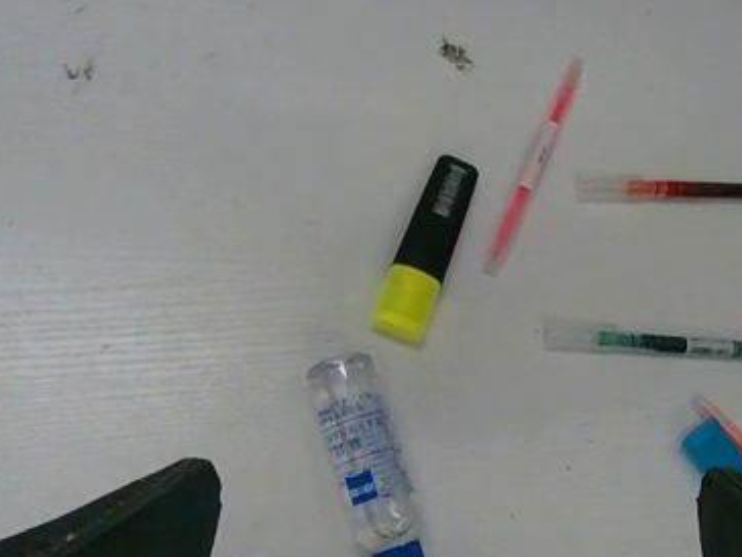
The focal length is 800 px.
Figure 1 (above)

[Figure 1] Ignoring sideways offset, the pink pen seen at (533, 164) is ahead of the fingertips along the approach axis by thirty centimetres.
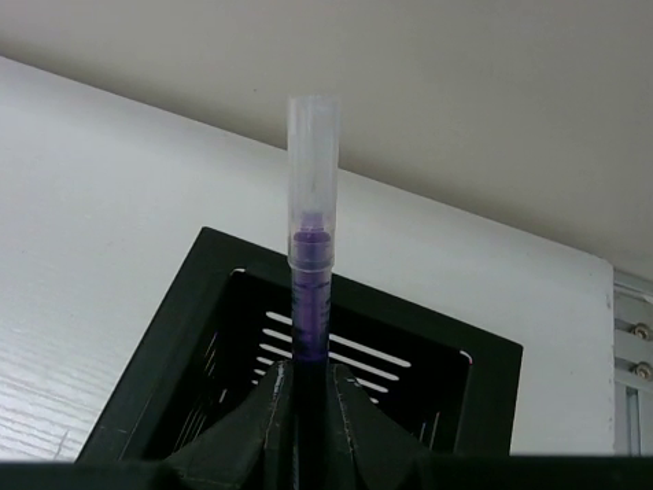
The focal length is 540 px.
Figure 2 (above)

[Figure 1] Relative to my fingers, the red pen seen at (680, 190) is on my right.
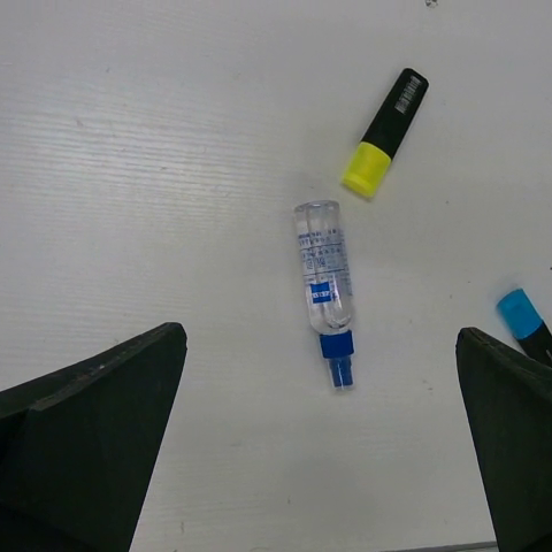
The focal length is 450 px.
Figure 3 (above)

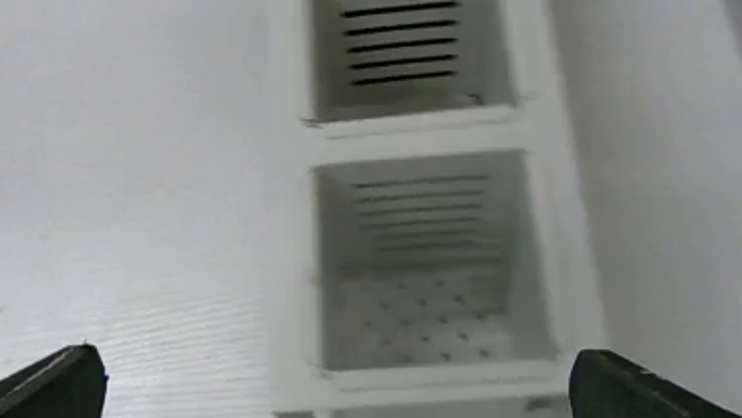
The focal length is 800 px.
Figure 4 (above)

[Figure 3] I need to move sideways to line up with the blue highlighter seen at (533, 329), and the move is sixteen centimetres right.
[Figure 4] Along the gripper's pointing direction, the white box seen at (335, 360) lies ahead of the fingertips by six centimetres.
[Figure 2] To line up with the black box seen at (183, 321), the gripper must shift left.
